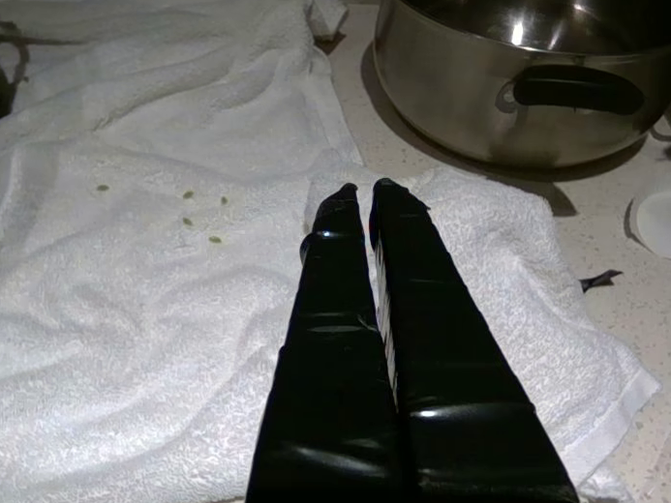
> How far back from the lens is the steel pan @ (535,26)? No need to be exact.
about 56 centimetres
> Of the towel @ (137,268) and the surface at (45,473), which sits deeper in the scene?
the towel @ (137,268)
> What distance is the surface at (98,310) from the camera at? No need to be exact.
about 37 centimetres
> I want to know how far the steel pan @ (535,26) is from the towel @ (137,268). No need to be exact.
about 41 centimetres
